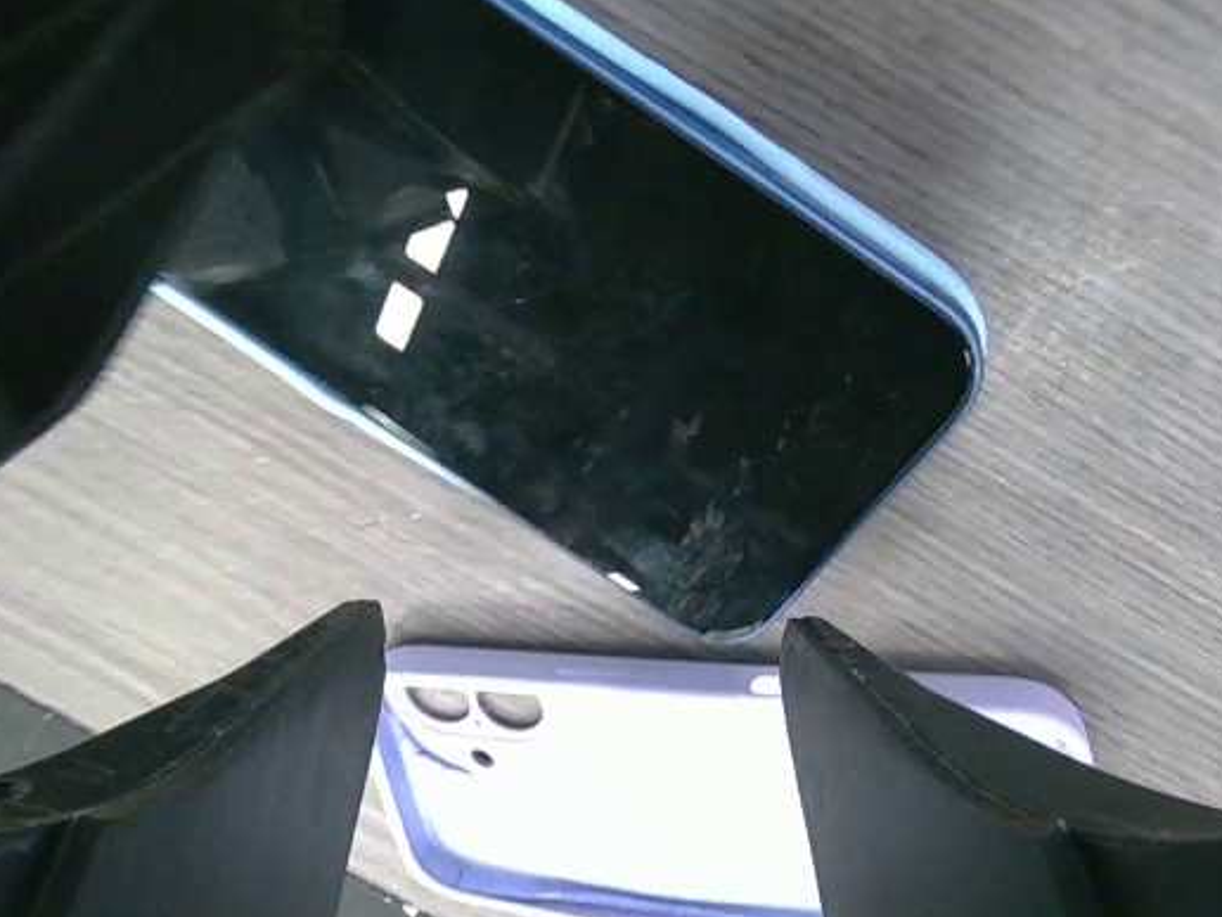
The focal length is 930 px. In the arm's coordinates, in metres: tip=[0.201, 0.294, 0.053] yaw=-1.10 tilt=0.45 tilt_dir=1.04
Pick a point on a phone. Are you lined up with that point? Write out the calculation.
Phone: pixel (505, 245)
Where the gripper would land: (608, 571)
Offset right in the picture: about -0.017 m
Offset up in the picture: about 0.058 m
Picture right, in the arm's axes = (cos(yaw), sin(yaw)) = (cos(-1.10), sin(-1.10)) = (0.454, -0.891)
Picture up, in the arm's axes = (-sin(yaw), cos(yaw)) = (0.891, 0.454)
Move = offset right * picture right + offset up * picture up = -0.017 * (0.454, -0.891) + 0.058 * (0.891, 0.454) = (0.044, 0.041) m
Target = tip + move = (0.201, 0.294) + (0.044, 0.041) = (0.245, 0.335) m
Length of the move = sqrt(0.044^2 + 0.041^2) = 0.060 m
Lined up (within 0.02 m)? 0.060 >= 0.02, so no
